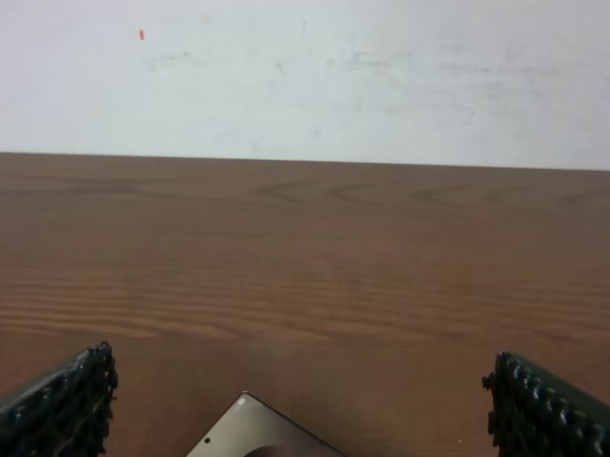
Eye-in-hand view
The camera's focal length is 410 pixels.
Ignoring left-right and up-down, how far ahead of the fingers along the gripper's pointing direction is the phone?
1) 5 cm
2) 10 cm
2) 10 cm
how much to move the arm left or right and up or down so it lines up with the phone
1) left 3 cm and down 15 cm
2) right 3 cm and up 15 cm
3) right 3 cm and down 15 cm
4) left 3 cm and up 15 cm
1) left 3 cm and down 15 cm
